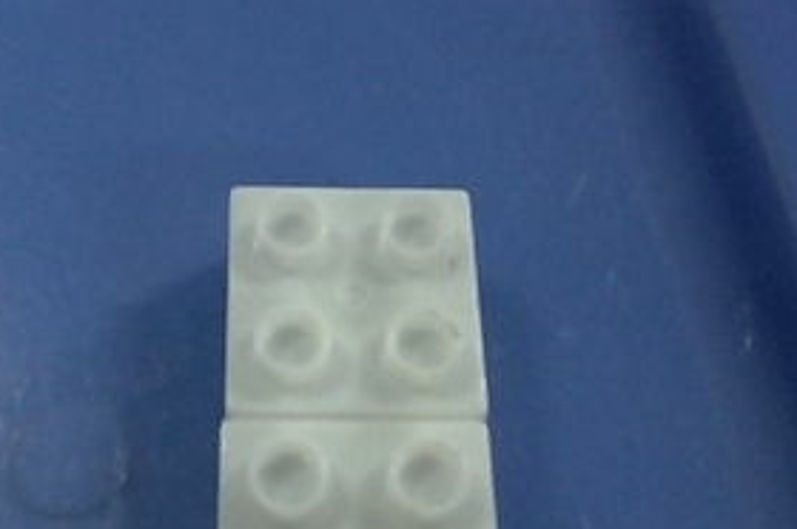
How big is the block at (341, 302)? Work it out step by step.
Physical size: about 3.1 cm
Opposite edges: (229, 302), (476, 302)
Apparent size = 476 - 229 = 247 px
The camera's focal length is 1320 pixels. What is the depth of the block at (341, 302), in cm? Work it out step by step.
Depth = focal length * physical size / apparent size = 1320 * 3.1 / 247 = 16.6 cm
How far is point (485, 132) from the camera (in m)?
0.205
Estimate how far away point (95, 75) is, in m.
0.209
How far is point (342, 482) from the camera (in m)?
0.152
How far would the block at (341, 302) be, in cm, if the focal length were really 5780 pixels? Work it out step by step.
Depth = focal length * physical size / apparent size = 5780 * 3.1 / 247 = 72.5 cm
